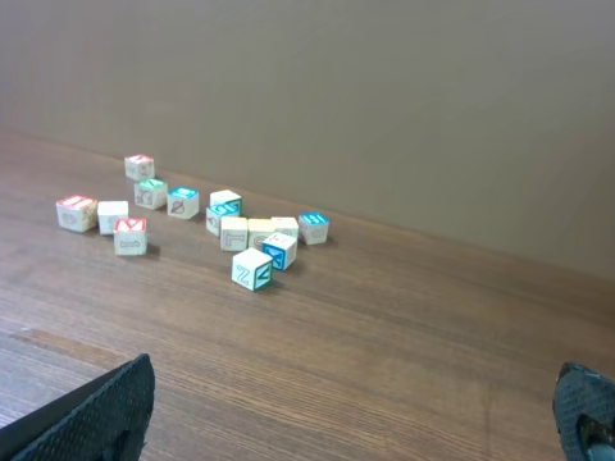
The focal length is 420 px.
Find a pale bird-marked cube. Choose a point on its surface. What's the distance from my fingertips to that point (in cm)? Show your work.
Where the fingertips would meet: pixel (353, 381), depth ≈ 9.5 cm
Pale bird-marked cube: pixel (251, 266), depth ≈ 42.1 cm
Ahead = object depth - fingertip depth = 42.1 - 9.5 = 32.6 cm
Right of the fingertips ≈ -10.4 cm
Down from the fingertips ≈ 0.3 cm
Distance = sqrt(ahead^2 + right^2 + down^2) = sqrt(32.6^2 + (-10.4)^2 + 0.3^2) = 34.2 cm
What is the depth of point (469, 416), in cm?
33.4
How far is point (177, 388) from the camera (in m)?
0.307
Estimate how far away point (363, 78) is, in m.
0.571
